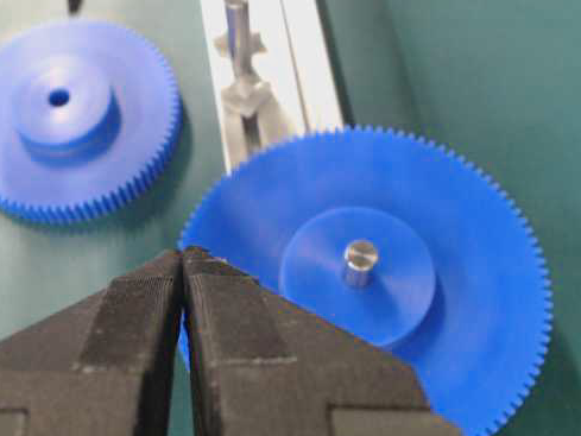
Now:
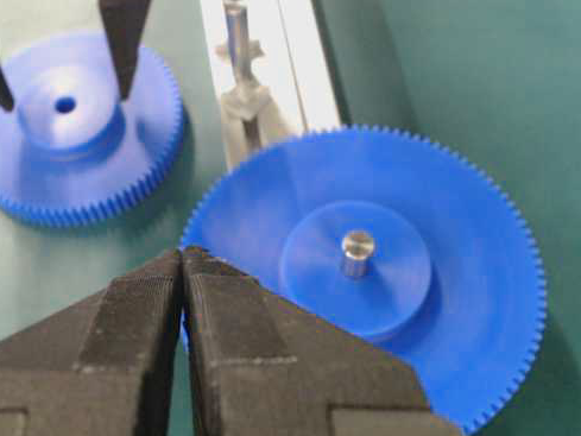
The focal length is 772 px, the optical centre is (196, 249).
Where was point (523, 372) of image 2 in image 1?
[527, 387]
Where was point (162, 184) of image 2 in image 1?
[158, 182]
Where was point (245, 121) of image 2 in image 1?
[244, 118]
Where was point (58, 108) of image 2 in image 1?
[52, 101]
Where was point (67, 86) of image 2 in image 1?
[60, 77]
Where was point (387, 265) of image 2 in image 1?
[391, 275]
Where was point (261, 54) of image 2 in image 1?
[262, 48]
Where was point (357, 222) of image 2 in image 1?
[359, 230]
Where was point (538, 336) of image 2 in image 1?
[544, 350]
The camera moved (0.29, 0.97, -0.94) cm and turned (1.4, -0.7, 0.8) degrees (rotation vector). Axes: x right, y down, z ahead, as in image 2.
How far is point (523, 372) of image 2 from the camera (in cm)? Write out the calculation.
Match in image 1: (527, 387)
Lens distortion: small
With the camera's turn undone = (527, 387) rotated by (-1.4, 0.7, -0.8) degrees = (542, 403)
Parallax in y = 403 - 372 = 31 px
Pixels from centre = 403 - 249 = 154 px
Depth = (focal length * move down - pixels from centre * move ahead) / parallax = (772 * 0.97 - 154 * (-0.94)) / 31 = (748.84 - (-144.76)) / 31 = 893.6 / 31 = 28.8 cm
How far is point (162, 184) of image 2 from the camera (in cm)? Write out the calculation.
Match in image 1: (158, 182)
Lens distortion: small
With the camera's turn undone = (158, 182) rotated by (-1.4, 0.7, -0.8) degrees = (167, 201)
Parallax in y = 201 - 184 = 17 px
Pixels from centre = 201 - 249 = -48 px
Depth = (focal length * move down - pixels from centre * move ahead) / parallax = (772 * 0.97 - (-48) * (-0.94)) / 17 = (748.84 - 45.12) / 17 = 703.72 / 17 = 41.4 cm
